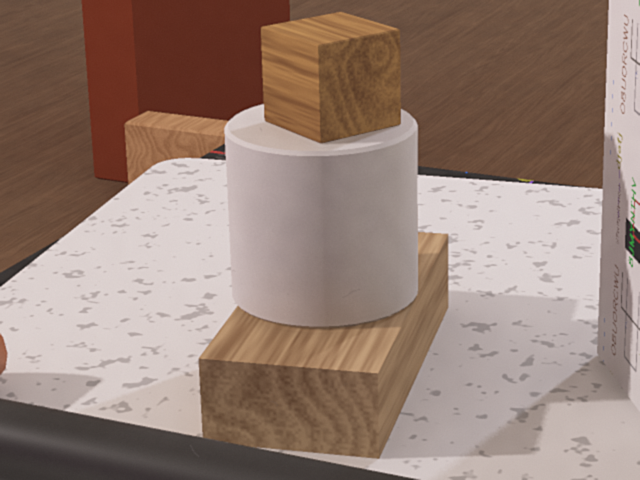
### how far away is the cylinder at pixel column 322, row 223 from the camera in this shot
Report lengths in centimeters. No need to be exact. Format: JSON
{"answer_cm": 55}

### how far away is the block at pixel column 322, row 373 from the camera in this shot
Report lengths in centimeters. No need to be exact. Format: JSON
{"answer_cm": 54}

### how far away is the spot at pixel column 471, row 251 from the camera in this shot
Report lengths in centimeters. No need to be exact. Format: JSON
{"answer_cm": 71}

### how far away is the spot at pixel column 202, row 136 from the camera in this shot
Report lengths in centimeters. No need to be exact. Format: JSON
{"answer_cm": 253}

### how far away is the spot at pixel column 449, row 145 from the camera in this shot
Report lengths in centimeters. No need to be exact. Format: JSON
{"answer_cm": 311}

